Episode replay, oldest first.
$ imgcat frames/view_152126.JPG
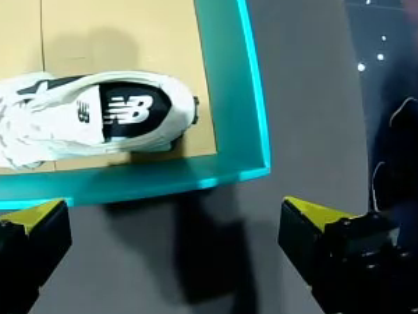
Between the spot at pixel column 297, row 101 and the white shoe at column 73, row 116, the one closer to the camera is the white shoe at column 73, row 116.
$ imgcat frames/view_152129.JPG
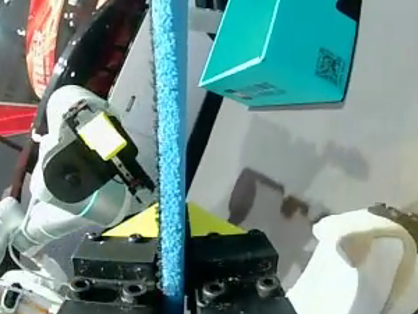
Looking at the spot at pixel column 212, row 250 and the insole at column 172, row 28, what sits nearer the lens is the insole at column 172, row 28.
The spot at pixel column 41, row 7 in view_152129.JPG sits 502.0 centimeters from the camera.
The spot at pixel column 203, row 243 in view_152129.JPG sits 8.7 centimeters from the camera.
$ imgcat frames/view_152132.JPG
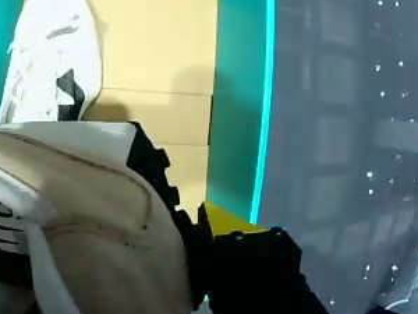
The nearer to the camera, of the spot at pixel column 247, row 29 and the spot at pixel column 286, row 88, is the spot at pixel column 247, row 29.
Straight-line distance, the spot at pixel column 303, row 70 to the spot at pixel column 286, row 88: 4.2 centimeters.
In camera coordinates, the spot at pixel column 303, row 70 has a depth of 42.7 centimeters.
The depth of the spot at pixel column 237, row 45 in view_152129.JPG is 69.6 centimeters.
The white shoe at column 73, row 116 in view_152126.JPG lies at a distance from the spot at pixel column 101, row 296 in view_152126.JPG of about 27.4 centimeters.
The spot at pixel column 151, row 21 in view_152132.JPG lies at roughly 34.9 centimeters from the camera.
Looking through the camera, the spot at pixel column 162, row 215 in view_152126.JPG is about 38.6 centimeters away.
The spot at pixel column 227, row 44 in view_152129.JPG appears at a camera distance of 68.9 centimeters.
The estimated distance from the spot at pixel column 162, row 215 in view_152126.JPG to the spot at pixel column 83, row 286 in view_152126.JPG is 15.9 centimeters.
